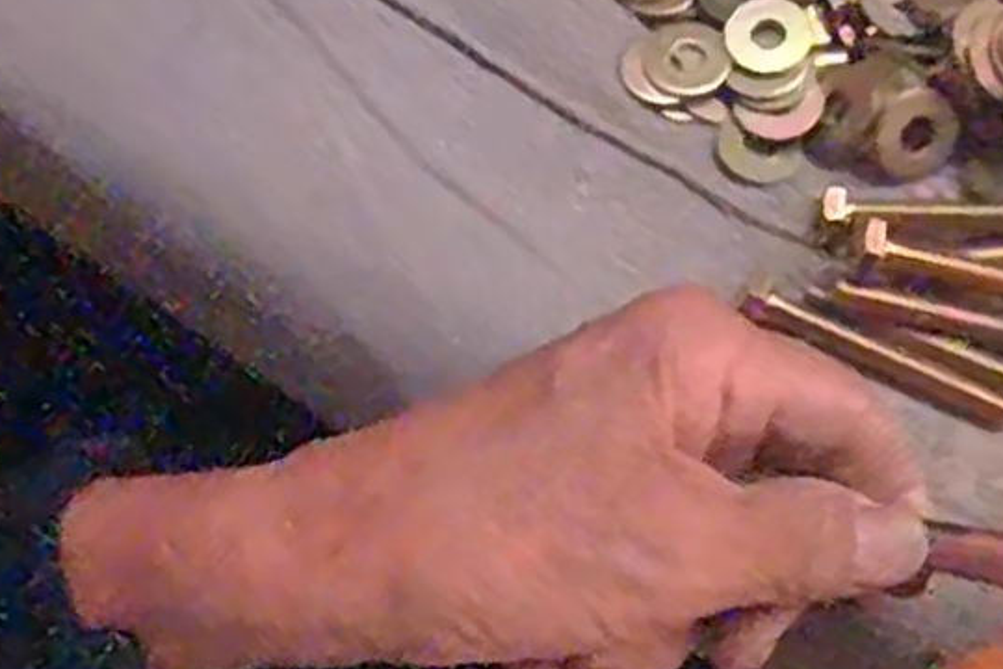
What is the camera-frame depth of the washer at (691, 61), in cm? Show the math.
Edges: (641, 60), (730, 60)
Physical span parallel to the image plane ≈ 2.2 cm
Span in pixels = 730 − 641 = 89 px
Focal length ≈ 1200 px
Depth = focal length × physical span / span in pixels = 1200 × 2.2 / 89 = 29.7 cm
